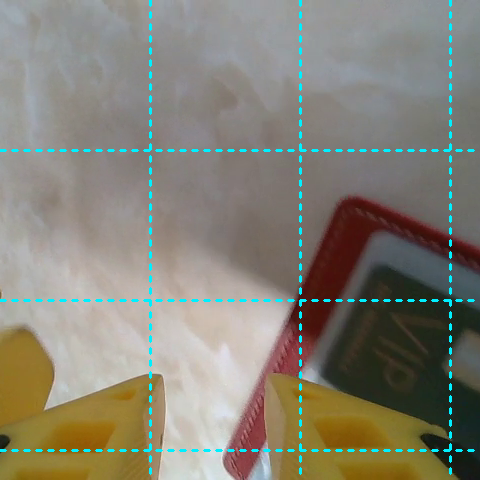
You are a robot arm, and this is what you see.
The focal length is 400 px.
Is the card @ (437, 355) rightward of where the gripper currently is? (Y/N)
Y
